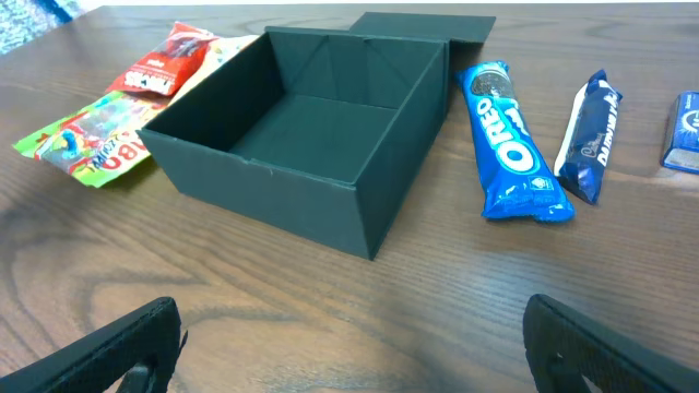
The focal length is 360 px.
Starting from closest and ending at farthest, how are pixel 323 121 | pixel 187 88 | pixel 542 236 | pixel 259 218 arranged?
1. pixel 542 236
2. pixel 259 218
3. pixel 323 121
4. pixel 187 88

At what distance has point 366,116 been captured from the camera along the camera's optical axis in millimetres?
373

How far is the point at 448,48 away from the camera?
0.301 m

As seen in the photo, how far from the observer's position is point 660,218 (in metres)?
0.243

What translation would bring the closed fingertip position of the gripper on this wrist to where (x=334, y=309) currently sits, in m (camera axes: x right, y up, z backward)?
(-0.008, -0.042, -0.143)

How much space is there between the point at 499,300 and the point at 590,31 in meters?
0.387

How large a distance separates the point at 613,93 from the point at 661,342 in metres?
0.208

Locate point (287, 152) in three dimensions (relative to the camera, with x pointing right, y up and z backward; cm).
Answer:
(-5.9, 4.3, -35.5)

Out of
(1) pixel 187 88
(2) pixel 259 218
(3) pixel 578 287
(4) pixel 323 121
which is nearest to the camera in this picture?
(3) pixel 578 287

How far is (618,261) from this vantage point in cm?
22.8

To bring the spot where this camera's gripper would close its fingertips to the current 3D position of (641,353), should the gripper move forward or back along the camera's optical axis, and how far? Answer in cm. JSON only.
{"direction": "back", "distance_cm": 3.0}

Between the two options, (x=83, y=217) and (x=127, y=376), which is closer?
(x=127, y=376)

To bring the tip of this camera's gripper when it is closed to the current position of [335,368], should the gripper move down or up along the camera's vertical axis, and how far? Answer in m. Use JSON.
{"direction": "down", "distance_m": 0.069}

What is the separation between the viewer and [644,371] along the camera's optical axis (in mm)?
60

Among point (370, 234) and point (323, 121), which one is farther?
point (323, 121)

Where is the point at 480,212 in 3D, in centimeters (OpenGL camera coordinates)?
(10.3, -1.3, -27.2)

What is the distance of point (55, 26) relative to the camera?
2.676 feet

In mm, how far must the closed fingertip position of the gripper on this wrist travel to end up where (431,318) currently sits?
146

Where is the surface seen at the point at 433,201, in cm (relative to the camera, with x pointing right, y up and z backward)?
(7.0, -0.5, -28.6)

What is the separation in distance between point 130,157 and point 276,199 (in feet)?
0.708

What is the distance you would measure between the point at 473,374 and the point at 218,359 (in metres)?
0.156

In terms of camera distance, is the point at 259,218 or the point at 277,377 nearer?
the point at 277,377

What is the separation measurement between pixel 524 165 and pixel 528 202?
0.029 metres

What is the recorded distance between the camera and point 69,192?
0.371 m

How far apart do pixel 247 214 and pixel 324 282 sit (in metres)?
0.097

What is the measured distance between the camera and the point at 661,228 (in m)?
0.239

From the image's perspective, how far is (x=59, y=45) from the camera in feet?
2.334
